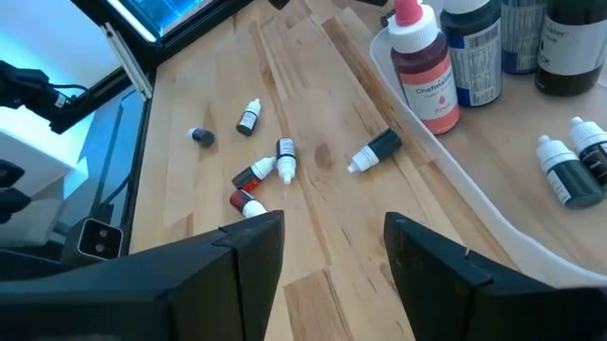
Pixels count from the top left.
Pulling the small dark food coloring bottle seen at column 574, row 185 toward the side edge of the photo it's closest to: right or left?
Answer:
right
If you guide a person facing the camera toward the white cap seen at column 553, row 152 by clock directions, with 12 straight ahead, is it closer to 3 o'clock or 9 o'clock?
Answer:
9 o'clock
